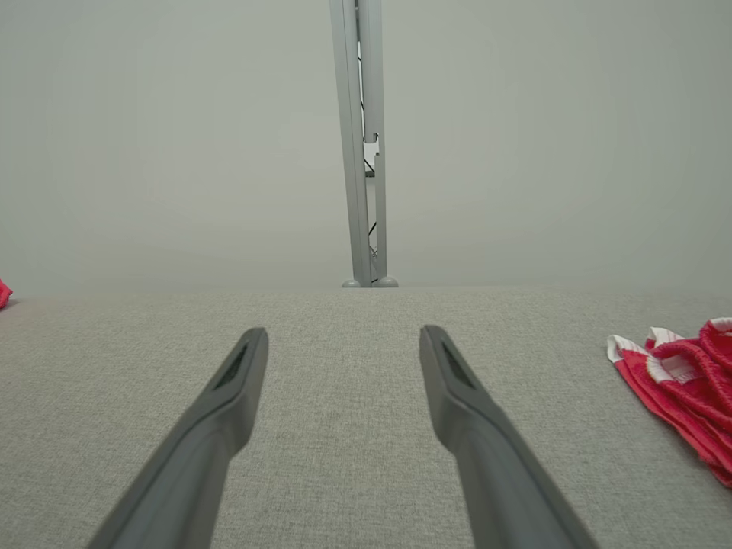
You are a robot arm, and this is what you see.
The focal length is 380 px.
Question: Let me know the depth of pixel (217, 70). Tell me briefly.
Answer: Around 582 millimeters.

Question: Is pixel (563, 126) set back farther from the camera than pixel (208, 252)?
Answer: Nope.

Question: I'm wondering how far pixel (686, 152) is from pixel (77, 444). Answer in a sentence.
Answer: They're about 819 millimeters apart.

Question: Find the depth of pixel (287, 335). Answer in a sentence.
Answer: It's 332 millimeters away.

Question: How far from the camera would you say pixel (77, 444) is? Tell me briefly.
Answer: 226 millimeters.

